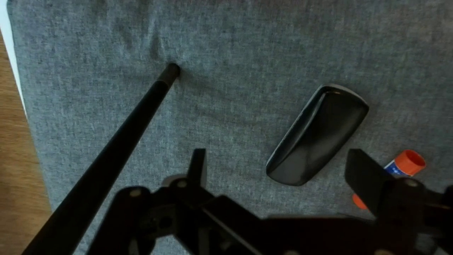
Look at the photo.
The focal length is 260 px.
**Question:** i wonder if the glossy oblong case at 316,137 is wider than 140 millimeters
True or false?
**Answer:** false

**Question:** longest dimension the glossy oblong case at 316,137
**Answer:** 151 millimeters

**Question:** At what distance from the camera does the orange-capped glue stick at 407,164 appear?
**Answer:** 303 millimeters

**Question:** From the camera, how far is the glossy oblong case at 316,137?
**Answer:** 309 millimeters

